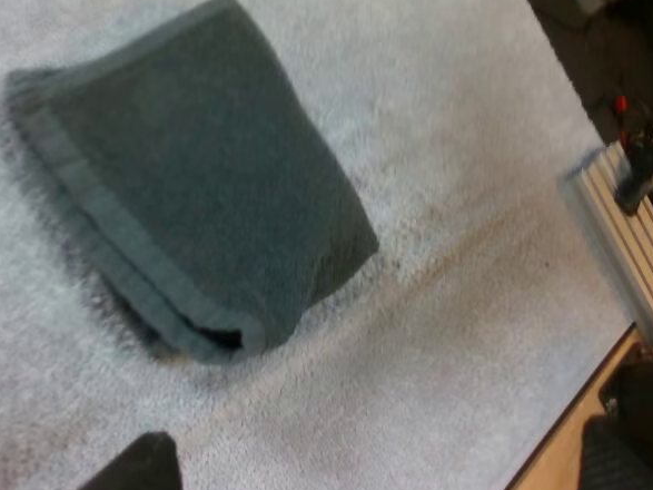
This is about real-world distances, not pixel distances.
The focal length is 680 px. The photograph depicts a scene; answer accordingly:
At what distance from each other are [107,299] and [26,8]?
141 mm

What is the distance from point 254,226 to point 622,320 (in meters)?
0.337

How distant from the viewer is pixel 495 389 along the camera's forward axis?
0.416m

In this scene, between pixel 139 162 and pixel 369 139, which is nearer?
pixel 139 162

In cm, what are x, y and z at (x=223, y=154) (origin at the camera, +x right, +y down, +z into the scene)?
(-5.2, -4.6, 34.6)

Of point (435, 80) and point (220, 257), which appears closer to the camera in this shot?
point (220, 257)

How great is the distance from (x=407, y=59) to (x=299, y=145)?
140 mm

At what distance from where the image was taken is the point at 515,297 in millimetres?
458

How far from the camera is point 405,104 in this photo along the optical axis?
0.458 m

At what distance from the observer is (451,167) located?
0.464 metres

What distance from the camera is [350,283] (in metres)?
0.374

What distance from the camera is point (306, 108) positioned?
1.316ft

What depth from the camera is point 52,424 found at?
261 mm

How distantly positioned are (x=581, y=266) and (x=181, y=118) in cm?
33.3

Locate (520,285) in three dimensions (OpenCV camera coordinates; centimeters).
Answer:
(13.4, 2.8, 46.6)

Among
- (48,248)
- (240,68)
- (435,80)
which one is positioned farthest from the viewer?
(435,80)

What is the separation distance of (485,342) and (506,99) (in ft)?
0.701

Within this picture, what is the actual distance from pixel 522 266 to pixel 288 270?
20.2cm

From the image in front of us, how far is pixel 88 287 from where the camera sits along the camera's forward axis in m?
0.288

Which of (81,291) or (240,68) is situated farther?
(240,68)

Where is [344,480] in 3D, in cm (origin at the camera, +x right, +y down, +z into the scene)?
(0.9, 11.4, 32.9)

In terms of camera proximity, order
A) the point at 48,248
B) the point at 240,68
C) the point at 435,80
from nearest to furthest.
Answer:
the point at 48,248 → the point at 240,68 → the point at 435,80

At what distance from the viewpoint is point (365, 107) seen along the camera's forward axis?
433 millimetres
